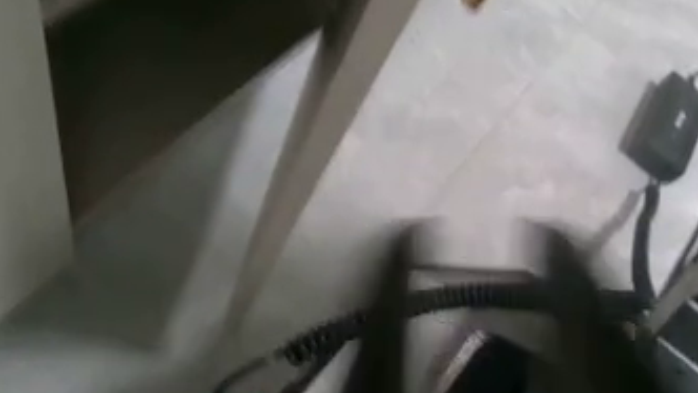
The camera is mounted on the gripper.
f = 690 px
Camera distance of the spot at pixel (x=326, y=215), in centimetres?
approx. 89.6 centimetres
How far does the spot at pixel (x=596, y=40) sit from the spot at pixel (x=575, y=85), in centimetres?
approx. 11.6 centimetres
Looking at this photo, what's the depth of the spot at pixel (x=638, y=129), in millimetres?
approx. 1119 millimetres
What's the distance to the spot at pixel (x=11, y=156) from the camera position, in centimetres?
approx. 45.8 centimetres
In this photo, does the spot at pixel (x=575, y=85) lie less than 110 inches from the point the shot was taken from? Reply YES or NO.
YES
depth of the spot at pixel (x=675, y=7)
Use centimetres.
approx. 131.7 centimetres
